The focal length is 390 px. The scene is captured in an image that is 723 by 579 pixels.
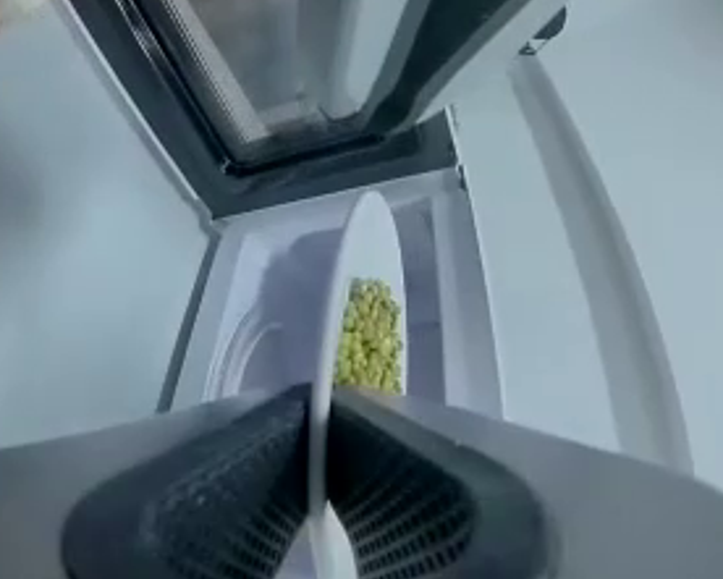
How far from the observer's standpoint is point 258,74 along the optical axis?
0.260 metres

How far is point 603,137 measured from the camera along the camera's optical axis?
1482mm

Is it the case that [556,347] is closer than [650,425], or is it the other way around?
[650,425]

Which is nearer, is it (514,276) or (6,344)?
(6,344)

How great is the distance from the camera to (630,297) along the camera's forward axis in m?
1.270

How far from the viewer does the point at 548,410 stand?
123.1 cm

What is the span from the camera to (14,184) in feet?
0.624

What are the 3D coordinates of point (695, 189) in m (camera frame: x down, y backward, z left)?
(-0.304, -1.211, -1.252)

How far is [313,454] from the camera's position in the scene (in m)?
0.108

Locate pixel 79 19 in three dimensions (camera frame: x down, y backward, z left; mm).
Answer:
(-193, -208, 213)

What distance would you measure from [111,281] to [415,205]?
9.64 inches

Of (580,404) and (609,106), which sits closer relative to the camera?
(580,404)

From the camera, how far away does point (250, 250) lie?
0.366 metres

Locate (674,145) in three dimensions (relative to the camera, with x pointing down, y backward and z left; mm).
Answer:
(-519, -1320, -1296)

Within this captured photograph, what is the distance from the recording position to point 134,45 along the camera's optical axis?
0.754 feet

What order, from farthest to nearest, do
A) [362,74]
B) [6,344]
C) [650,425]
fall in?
[650,425] > [6,344] > [362,74]

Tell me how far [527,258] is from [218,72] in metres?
1.465

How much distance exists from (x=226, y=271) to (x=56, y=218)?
154 millimetres

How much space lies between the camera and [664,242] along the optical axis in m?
1.197

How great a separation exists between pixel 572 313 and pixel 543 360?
0.199 meters

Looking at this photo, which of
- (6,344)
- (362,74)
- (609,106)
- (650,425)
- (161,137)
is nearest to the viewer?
(362,74)

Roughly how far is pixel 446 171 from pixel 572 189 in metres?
1.537

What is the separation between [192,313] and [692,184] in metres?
1.697
